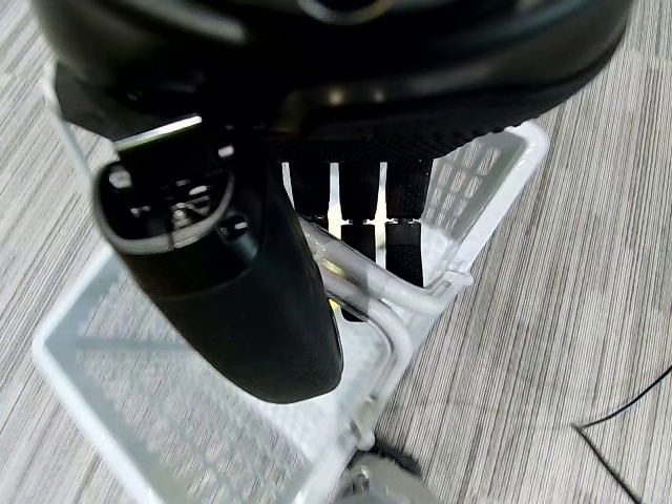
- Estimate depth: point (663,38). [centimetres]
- 74.3 cm
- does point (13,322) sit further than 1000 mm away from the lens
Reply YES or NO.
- NO
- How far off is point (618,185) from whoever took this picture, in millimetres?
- 642 mm
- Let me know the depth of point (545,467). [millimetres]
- 516 mm
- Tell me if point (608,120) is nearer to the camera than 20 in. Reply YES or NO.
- NO
